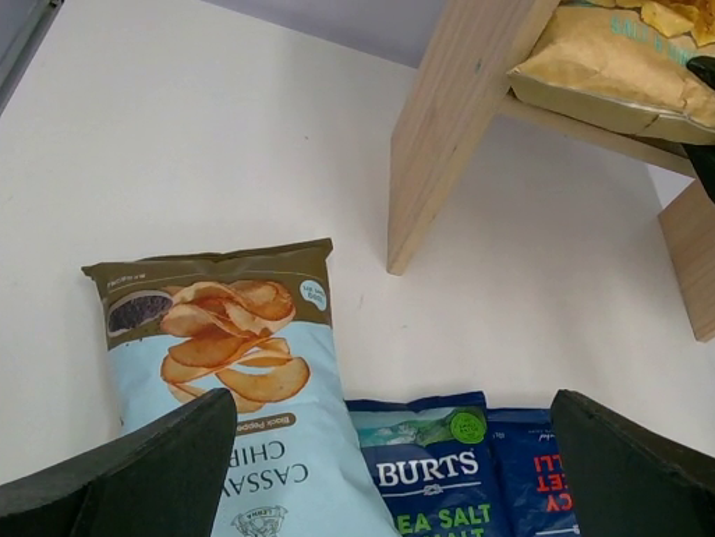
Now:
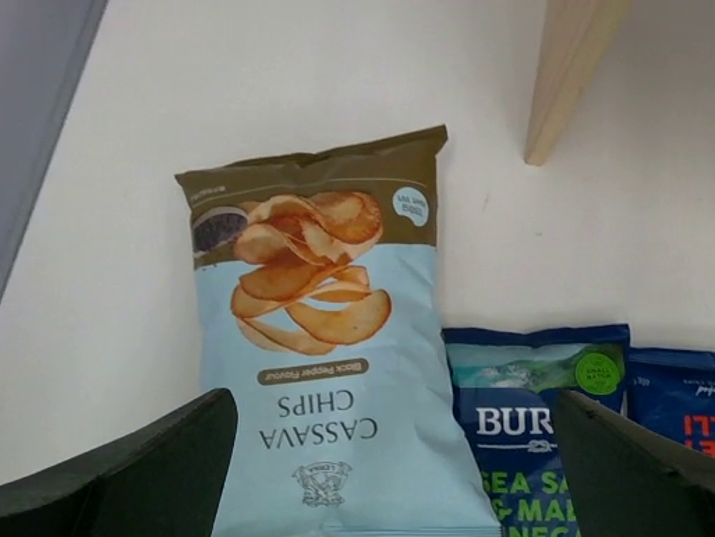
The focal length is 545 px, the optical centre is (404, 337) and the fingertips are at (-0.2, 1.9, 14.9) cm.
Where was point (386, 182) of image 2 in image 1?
[293, 275]
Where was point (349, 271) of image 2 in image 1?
[271, 341]
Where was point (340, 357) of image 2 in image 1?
[269, 413]
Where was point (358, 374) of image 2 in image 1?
[287, 426]
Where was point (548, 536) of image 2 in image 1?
out of view
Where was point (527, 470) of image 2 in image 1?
[426, 511]
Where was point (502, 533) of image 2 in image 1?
out of view
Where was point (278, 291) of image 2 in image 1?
[208, 359]
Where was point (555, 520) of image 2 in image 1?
out of view
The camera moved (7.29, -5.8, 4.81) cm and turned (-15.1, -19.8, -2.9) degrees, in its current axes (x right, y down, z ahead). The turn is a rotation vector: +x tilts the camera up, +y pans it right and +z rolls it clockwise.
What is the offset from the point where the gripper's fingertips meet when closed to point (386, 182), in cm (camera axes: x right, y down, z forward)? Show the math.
Match in image 1: (293, 275)
Lens distortion: small
With the camera's turn undone = (293, 275) rotated by (15.1, 19.8, 2.9) degrees = (491, 120)
Disparity in x = 491 − 386 = 105 px
Pixels from centre = 491 − 404 = 87 px
Depth = (focal length × move right − pixels from centre × move ahead) ÷ disparity = (545 × 7.29 − 87 × 4.81) ÷ 105 = (3973.05 − 418.47) ÷ 105 = 3554.58 ÷ 105 = 33.9 cm
Right of the camera = (x − centre x) × depth ÷ focal length = (386 − 404) × 33.9 ÷ 545 = -1.1 cm
Down from the camera = (y − centre y) × depth ÷ focal length = (182 − 337) × 33.9 ÷ 545 = -9.6 cm
From the fingertips = (right, down, depth) − fingertips = (-1.1, -9.6, 33.9) − (-0.2, 1.9, 14.9) = (-0.9, -11.5, 19.0) cm
If I closed now, would that point be between the fingertips? no
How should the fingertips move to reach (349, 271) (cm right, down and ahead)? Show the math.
Match in image 1: (271, 341)
Lens distortion: small
With the camera's turn undone = (271, 341) rotated by (15.1, 19.8, 2.9) degrees = (466, 192)
Disparity in x = 466 − 349 = 117 px
Pixels from centre = 466 − 404 = 62 px
Depth = (focal length × move right − pixels from centre × move ahead) ÷ disparity = (545 × 7.29 − 62 × 4.81) ÷ 117 = (3973.05 − 298.22) ÷ 117 = 3674.83 ÷ 117 = 31.4 cm
Right of the camera = (x − centre x) × depth ÷ focal length = (349 − 404) × 31.4 ÷ 545 = -3.2 cm
Down from the camera = (y − centre y) × depth ÷ focal length = (271 − 337) × 31.4 ÷ 545 = -3.8 cm
From the fingertips = (right, down, depth) − fingertips = (-3.2, -3.8, 31.4) − (-0.2, 1.9, 14.9) = (-3.0, -5.7, 16.5) cm
If I closed now, would that point be between the fingertips? no
